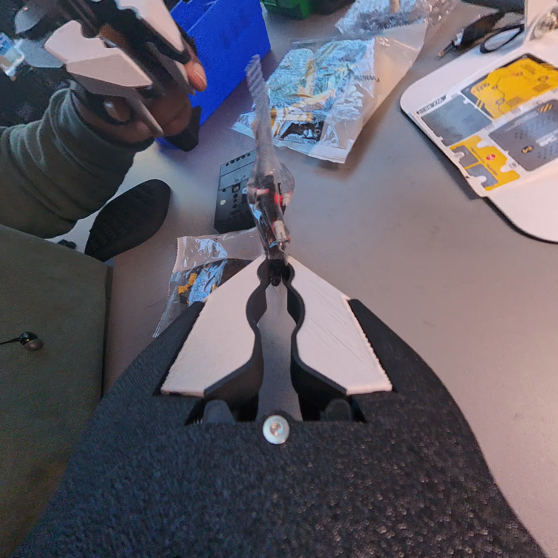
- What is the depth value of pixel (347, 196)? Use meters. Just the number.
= 0.236
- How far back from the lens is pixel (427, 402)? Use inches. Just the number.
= 2.4
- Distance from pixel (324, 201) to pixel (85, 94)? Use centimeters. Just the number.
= 23.2
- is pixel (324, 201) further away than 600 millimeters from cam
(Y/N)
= N
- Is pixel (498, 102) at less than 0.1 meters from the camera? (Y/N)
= N
